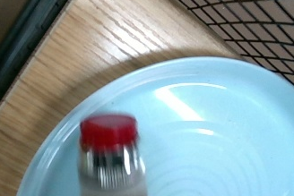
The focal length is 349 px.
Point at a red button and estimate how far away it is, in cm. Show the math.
Position in the image: (109, 131)
Endpoints: (81, 132), (136, 132)
Span in pixels = 136 - 81 = 55 px
Physical span ≈ 2.1 cm
Depth = focal length · physical span / span in pixels = 349 · 2.1 / 55 = 13.3 cm
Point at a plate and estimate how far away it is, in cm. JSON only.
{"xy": [239, 163], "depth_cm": 20.4}
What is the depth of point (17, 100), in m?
0.17
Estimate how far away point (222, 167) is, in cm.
20.2
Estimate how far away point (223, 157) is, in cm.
20.0
